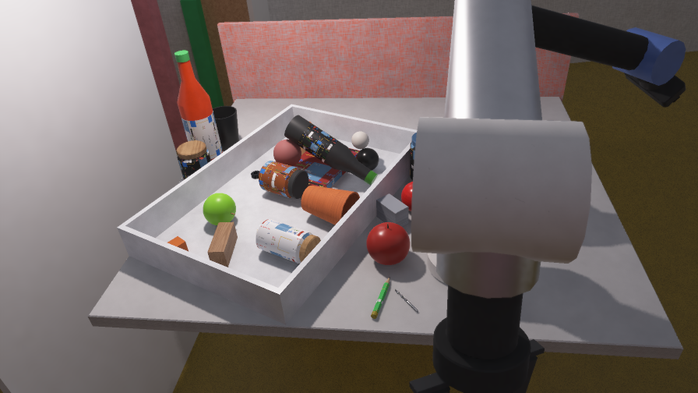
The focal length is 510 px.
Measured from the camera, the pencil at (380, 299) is 90.2 centimeters away.
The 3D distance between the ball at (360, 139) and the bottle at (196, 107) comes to 39.0 centimeters.
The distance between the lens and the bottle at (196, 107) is 119.4 centimeters.
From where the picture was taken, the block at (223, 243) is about 100.1 centimeters away.
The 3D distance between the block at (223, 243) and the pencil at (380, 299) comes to 33.0 centimeters.
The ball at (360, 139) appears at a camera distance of 122.0 centimeters.
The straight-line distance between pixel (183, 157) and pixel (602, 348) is 93.3 centimeters.
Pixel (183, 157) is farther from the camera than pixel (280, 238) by 21.0 centimeters.
